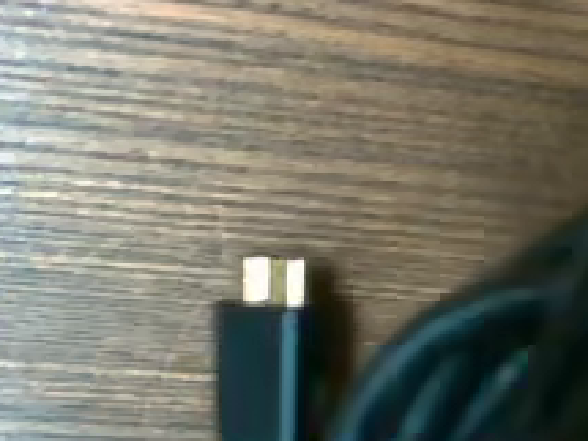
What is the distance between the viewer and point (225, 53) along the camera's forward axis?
0.398ft

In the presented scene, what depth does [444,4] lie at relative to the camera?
0.399 ft

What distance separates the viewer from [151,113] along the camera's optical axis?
0.399 feet

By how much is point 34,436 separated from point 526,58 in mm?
86

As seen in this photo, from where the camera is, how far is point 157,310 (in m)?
0.124

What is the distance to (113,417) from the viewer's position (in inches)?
4.93

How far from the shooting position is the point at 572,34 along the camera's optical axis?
0.402ft

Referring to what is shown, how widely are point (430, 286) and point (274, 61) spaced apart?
0.122 ft

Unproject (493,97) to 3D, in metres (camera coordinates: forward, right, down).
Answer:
(0.123, 0.028, -0.017)

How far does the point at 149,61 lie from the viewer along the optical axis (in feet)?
0.397

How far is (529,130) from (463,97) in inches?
0.41

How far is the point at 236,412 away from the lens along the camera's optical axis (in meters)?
0.119

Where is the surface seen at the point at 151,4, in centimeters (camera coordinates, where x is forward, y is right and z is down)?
(12.0, -1.8, -2.7)

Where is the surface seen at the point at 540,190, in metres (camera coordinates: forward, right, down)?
(0.124, 0.035, -0.004)

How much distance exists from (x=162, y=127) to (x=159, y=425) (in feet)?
0.135

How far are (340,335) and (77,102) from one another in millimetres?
47

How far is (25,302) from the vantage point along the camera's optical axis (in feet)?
0.404
